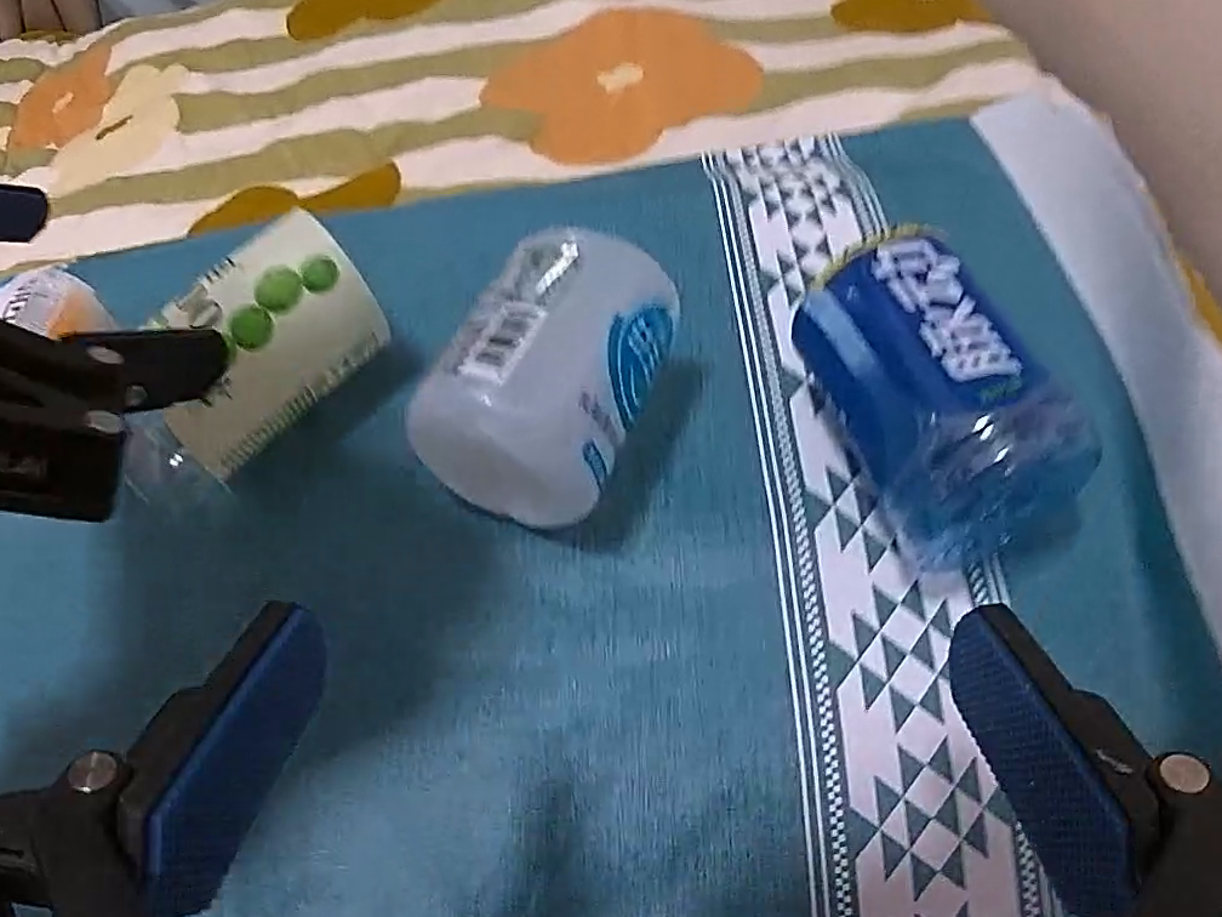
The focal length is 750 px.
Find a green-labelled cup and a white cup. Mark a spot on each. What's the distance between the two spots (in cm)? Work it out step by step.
Green-labelled cup: at (291, 326), depth ≈ 22.5 cm
White cup: at (546, 375), depth ≈ 19.4 cm
Difference in the image plane ≈ 9.0 cm
Depth difference = 22.5 - 19.4 = 3.1 cm
Straight-line distance = √(difference in the image plane² + depth difference²) = √(9.0² + 3.1²) = 9.5 cm
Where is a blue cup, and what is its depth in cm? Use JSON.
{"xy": [946, 387], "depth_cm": 18.0}
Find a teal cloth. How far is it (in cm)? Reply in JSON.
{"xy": [509, 787], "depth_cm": 18.4}
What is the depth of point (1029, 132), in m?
0.314
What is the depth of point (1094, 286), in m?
0.255
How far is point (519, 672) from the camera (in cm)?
20.4
